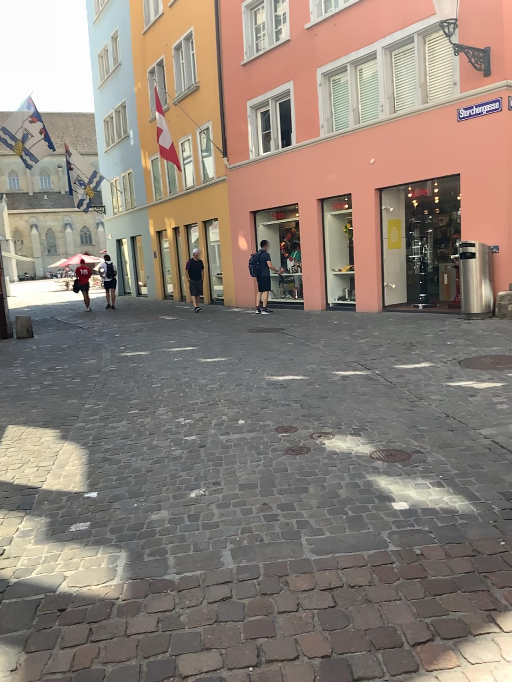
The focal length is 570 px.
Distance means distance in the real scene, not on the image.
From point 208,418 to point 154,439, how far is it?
0.61 m

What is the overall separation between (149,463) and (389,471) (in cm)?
154

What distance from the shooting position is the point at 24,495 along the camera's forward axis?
3.41m

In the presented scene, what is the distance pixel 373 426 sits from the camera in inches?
164

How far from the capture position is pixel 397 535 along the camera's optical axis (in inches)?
101

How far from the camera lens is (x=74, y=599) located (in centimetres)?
228

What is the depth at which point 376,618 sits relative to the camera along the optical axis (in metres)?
1.99

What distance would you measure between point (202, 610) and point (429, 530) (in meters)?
1.12

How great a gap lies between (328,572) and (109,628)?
86cm

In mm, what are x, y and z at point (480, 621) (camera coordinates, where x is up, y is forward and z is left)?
(-966, 1951, -763)

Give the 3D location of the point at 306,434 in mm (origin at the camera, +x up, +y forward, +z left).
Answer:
(-689, 4117, -359)

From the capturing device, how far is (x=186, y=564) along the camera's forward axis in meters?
2.44

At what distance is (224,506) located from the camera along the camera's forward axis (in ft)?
9.80

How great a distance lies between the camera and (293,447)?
152 inches

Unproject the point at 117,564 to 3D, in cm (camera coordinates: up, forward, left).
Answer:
(-99, 250, 61)

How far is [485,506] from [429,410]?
5.53ft

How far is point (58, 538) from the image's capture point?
9.28ft
